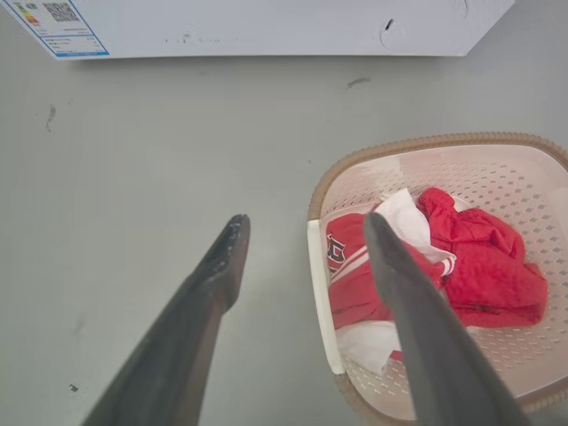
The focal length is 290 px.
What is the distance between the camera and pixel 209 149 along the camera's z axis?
44.5cm

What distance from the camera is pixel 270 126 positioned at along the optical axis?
45.4cm

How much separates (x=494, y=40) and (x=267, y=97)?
17.85 inches

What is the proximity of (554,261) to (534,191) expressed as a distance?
0.09 meters

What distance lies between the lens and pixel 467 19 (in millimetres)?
352

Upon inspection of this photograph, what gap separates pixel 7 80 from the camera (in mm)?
472

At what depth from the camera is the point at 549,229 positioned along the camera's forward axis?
0.30 m

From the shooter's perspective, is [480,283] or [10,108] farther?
[10,108]

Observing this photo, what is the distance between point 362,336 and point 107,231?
361 millimetres

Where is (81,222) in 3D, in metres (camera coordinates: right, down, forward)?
(-0.277, 0.013, 0.421)

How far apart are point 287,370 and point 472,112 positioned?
0.49m

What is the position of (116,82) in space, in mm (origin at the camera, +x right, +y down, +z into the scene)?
(-262, -205, 467)

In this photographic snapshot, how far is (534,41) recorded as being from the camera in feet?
1.62

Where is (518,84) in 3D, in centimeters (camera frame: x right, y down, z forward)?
(43.4, -23.9, 47.2)

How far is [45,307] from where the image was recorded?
39.4cm

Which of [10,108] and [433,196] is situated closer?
[433,196]

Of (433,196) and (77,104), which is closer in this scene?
(433,196)

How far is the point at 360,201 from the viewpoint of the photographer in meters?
0.37

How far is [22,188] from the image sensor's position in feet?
1.42

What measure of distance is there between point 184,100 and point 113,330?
339mm

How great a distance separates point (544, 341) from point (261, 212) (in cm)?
37.4
